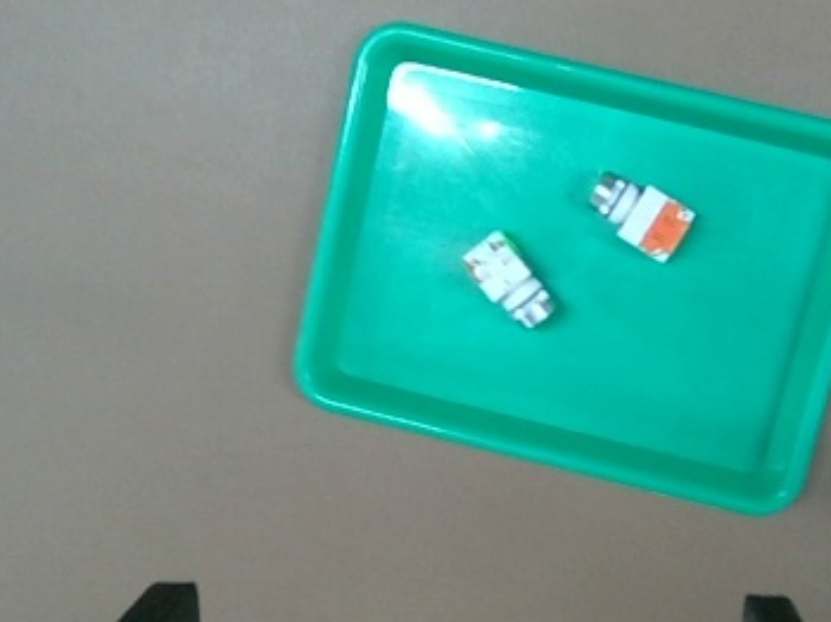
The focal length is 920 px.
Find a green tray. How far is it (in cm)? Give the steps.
Pixel: (677, 378)
Endpoints: (539, 458), (631, 78)
Size in pixels = sqrt((631 - 539)^2 + (458 - 78)^2) = 391 px
Actual size: about 24.8 cm
Distance = focal length * actual size / size in pixels = 920 * 24.8 / 391 = 58.4 cm
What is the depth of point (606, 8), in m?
0.584
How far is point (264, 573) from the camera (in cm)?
64.7
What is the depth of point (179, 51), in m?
0.605
